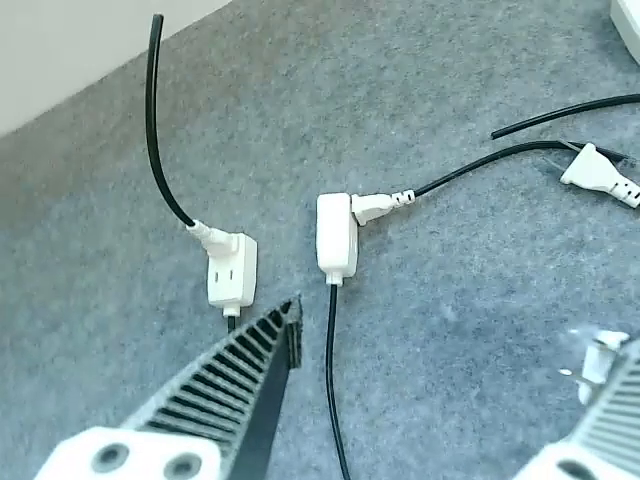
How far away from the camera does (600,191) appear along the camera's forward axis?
0.246m

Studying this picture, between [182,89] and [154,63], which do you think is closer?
[154,63]

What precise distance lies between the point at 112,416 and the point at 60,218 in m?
0.198

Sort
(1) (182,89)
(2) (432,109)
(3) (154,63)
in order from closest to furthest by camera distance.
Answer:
(3) (154,63) < (2) (432,109) < (1) (182,89)

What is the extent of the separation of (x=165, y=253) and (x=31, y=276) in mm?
152

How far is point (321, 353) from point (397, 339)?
4.8cm

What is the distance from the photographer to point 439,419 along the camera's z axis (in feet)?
0.796

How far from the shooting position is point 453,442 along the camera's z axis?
237 millimetres

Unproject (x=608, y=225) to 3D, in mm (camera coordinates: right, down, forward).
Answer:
(153, -9, 240)

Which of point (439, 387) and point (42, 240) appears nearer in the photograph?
point (439, 387)

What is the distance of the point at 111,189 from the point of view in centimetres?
40.7

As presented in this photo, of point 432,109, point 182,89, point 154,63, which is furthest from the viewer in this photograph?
point 182,89

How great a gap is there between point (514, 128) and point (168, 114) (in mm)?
292

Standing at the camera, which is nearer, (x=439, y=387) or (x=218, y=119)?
(x=439, y=387)

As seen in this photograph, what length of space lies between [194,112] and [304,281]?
0.648 ft

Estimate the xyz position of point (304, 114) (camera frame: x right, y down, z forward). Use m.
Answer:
(-0.010, -0.099, 0.348)

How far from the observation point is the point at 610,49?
269 mm

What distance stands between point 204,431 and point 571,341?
0.208m

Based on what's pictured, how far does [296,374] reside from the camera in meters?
0.281

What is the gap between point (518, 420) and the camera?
8.99 inches

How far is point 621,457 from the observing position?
0.082 meters

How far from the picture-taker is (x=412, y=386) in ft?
0.831

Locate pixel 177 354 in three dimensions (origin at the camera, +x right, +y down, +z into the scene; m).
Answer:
(-0.100, 0.079, 0.323)
